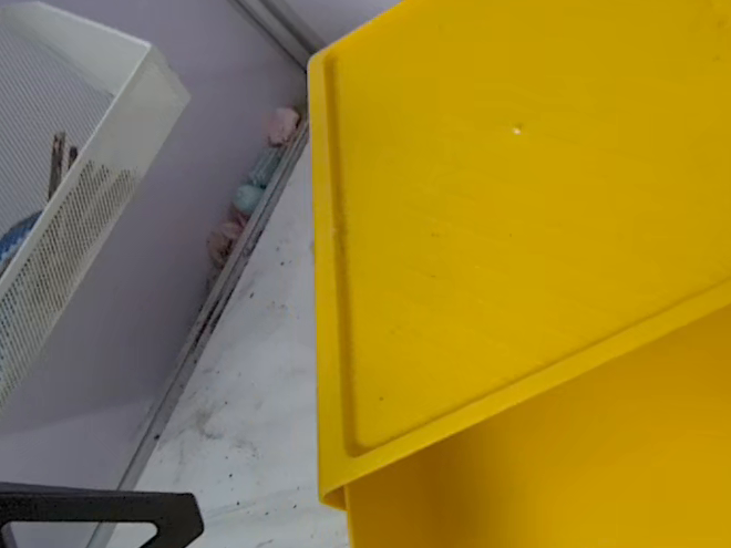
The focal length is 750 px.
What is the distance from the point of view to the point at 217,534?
613 mm

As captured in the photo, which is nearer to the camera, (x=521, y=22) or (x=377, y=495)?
(x=377, y=495)

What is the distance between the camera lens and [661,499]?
0.242 metres

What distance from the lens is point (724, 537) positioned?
8.78 inches

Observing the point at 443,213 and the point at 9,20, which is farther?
the point at 9,20

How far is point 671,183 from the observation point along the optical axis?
0.714ft

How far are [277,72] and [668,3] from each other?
2.108ft

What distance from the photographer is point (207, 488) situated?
643 millimetres

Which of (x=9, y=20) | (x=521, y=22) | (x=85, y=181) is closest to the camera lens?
(x=521, y=22)

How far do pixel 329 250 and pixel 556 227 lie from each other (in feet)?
0.317

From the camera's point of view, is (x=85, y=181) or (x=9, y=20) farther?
(x=9, y=20)

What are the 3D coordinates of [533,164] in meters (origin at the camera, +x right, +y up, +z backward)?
(0.060, 0.036, -0.260)

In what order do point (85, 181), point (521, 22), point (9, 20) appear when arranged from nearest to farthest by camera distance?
1. point (521, 22)
2. point (85, 181)
3. point (9, 20)

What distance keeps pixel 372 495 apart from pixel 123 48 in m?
0.439

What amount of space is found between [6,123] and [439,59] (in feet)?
1.487

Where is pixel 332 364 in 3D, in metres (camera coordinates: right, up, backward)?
(-0.008, -0.030, -0.274)

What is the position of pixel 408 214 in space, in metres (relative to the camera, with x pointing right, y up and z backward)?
(0.018, 0.021, -0.290)

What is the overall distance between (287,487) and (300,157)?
34.1 centimetres

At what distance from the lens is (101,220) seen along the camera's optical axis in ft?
2.018

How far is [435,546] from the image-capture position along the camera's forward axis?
277mm

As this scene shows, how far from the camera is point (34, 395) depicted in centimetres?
74.2

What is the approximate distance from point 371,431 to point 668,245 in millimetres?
111

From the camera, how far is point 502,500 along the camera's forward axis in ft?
0.929
